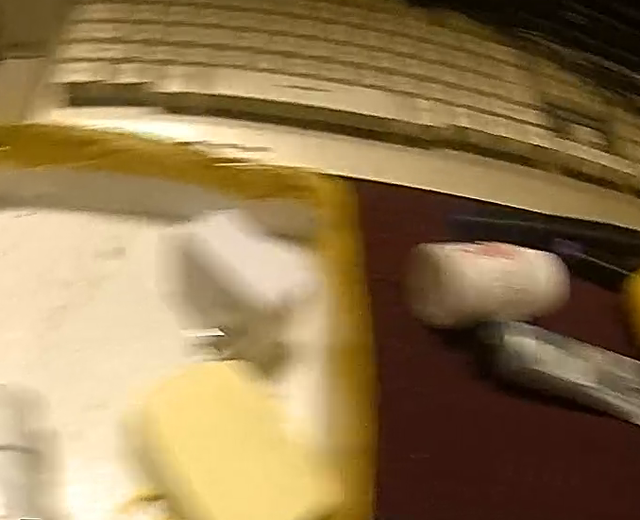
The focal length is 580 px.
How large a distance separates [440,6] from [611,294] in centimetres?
21.6

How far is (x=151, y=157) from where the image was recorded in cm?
22.4

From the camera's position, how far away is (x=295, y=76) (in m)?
0.30

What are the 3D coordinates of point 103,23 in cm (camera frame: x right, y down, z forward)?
(-11.3, -13.9, 29.5)

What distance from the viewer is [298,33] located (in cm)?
31.9

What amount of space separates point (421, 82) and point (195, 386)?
22.8 cm

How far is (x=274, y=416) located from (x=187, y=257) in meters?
0.06

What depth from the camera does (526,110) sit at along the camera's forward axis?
337 millimetres

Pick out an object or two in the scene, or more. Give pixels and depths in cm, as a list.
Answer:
- pale yellow block [233, 458]: 16.2 cm

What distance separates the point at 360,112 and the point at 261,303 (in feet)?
0.49

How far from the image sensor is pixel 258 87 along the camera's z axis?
0.29 m

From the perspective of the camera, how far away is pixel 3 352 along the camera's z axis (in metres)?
0.19

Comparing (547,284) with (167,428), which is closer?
(167,428)

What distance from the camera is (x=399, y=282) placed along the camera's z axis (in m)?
0.26

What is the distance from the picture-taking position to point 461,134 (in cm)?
31.4

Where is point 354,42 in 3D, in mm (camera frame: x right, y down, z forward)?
(24, -128, 327)

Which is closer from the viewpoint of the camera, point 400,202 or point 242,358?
point 242,358

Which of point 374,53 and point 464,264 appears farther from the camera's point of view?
point 374,53
